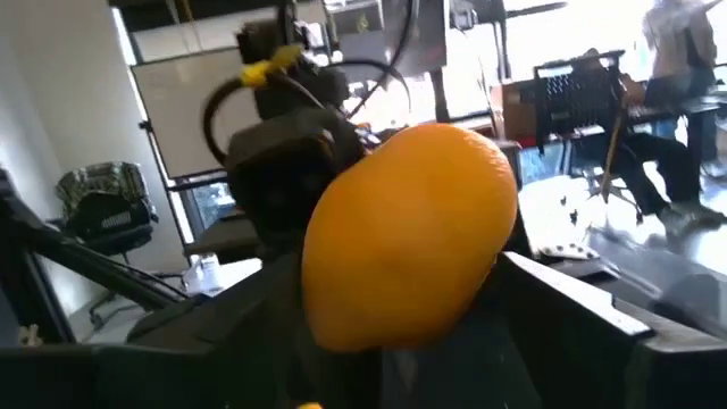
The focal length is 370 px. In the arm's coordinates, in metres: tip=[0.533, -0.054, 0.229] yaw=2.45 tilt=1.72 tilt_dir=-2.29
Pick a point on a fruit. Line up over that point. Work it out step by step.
Fruit: pixel (410, 238)
Spot straight below the gripper: (406, 269)
Error right in the image: about 0.002 m
Error up in the image: about -0.010 m (measured parallel to the ground, though from here the point appears above the landing spot)
Image right, in the arm's axes = (cos(yaw), sin(yaw)) = (cos(2.45), sin(2.45)) = (-0.770, 0.638)
Image up, in the arm's axes = (-sin(yaw), cos(yaw)) = (-0.638, -0.770)
Move = error right * image right + error up * image up = 0.002 * (-0.770, 0.638) + (-0.010) * (-0.638, -0.770) = (0.005, 0.009) m
Target = tip + move = (0.533, -0.054) + (0.005, 0.009) = (0.538, -0.045) m
Length of the move = sqrt(0.005^2 + 0.009^2) = 0.010 m
Already lined up (within 0.02 m)? 0.010 < 0.02, so yes
